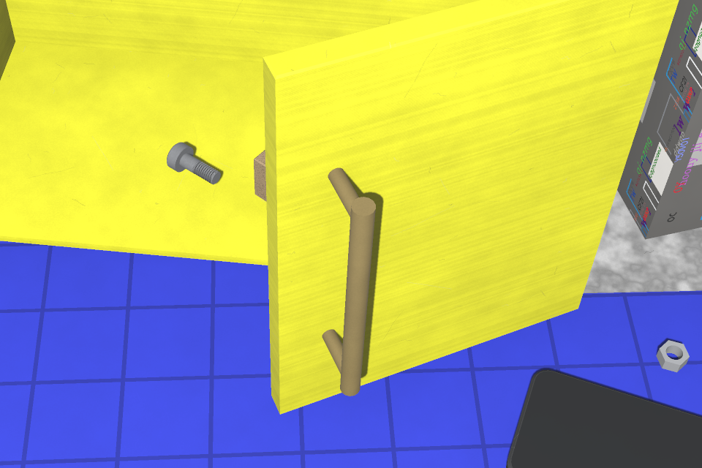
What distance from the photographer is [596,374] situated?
28.23 inches

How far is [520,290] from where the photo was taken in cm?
69.4

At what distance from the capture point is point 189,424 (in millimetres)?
684

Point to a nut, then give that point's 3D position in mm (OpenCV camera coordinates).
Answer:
(675, 350), at (199, 72, 726)

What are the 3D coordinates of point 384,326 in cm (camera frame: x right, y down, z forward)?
(1.9, 5.2, 66.1)

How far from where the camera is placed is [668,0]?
0.546 metres

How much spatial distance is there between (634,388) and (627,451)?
5.0 cm

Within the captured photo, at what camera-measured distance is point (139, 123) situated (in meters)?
0.825

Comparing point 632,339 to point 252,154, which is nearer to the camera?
point 632,339

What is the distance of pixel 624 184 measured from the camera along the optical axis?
0.797m

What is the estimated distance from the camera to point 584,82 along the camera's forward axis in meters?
0.567

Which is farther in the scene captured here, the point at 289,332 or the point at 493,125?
the point at 289,332

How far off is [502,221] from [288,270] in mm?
124

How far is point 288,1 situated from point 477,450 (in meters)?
0.340

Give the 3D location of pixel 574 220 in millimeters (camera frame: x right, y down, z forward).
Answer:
(125, -8, 660)

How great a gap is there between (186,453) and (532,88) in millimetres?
289

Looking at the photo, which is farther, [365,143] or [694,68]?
[694,68]

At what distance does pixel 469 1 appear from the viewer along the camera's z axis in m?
0.808
